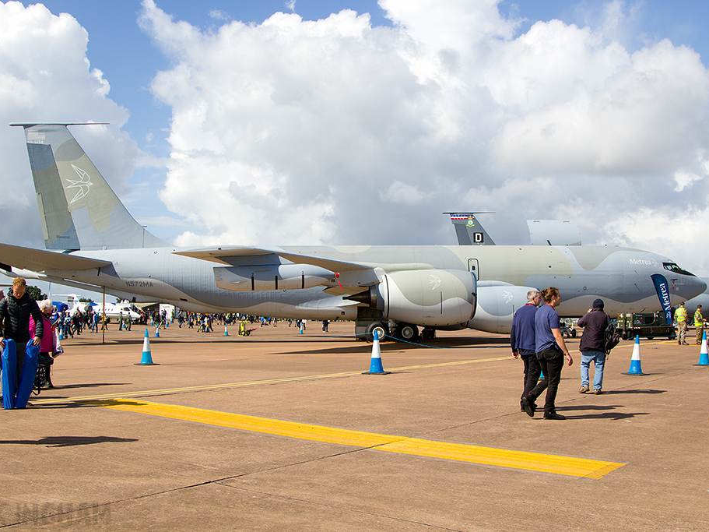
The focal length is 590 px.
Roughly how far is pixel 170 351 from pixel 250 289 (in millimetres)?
3722

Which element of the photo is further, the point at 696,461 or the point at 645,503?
the point at 696,461

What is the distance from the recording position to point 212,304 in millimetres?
23922

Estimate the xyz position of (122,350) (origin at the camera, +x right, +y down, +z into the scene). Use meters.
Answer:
(-8.60, 3.15, 21.90)

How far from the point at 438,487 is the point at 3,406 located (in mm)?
6535

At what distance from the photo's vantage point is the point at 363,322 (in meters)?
23.2

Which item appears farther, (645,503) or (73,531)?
(645,503)

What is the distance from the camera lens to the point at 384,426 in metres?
7.13

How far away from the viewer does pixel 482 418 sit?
7582mm

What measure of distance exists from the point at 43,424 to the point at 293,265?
46.6ft

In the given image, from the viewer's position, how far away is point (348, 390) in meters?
10.2

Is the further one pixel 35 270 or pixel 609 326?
pixel 35 270

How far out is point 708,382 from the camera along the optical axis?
36.9 feet

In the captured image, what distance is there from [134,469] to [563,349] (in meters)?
5.33

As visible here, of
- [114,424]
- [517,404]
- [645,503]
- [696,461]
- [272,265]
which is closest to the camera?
[645,503]

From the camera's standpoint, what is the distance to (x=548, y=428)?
709 centimetres

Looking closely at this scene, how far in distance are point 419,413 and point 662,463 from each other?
3.18 metres

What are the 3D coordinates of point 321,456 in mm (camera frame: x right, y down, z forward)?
(-319, 1817, 5652)

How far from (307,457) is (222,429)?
163cm

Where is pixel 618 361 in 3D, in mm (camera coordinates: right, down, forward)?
(6925, 2517, 15691)

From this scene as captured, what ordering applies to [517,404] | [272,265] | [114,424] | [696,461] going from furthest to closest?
1. [272,265]
2. [517,404]
3. [114,424]
4. [696,461]

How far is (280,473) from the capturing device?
16.6ft

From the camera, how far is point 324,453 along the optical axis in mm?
5777
